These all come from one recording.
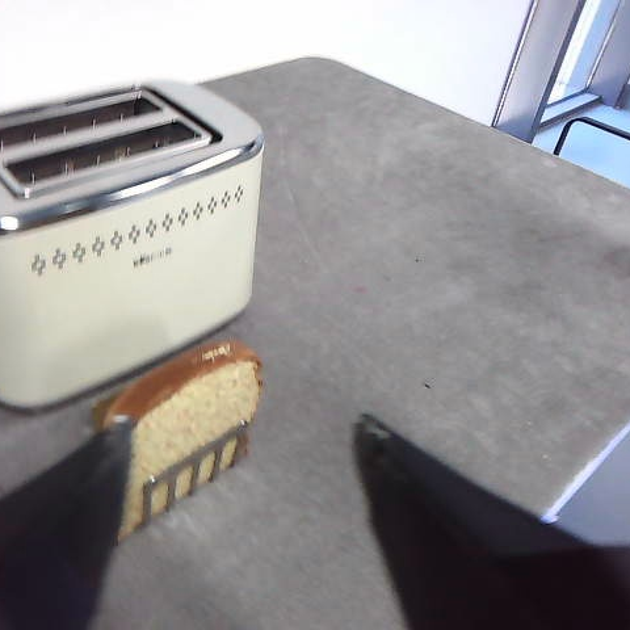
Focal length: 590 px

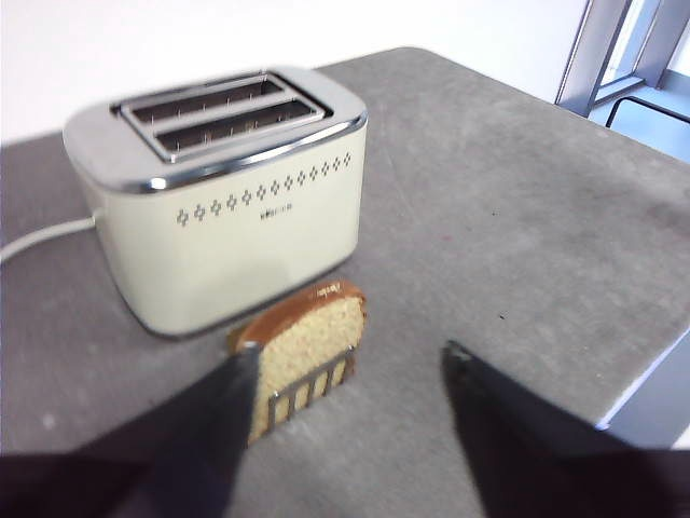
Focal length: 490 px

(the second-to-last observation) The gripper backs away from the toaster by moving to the right.
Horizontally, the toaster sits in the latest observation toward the left.
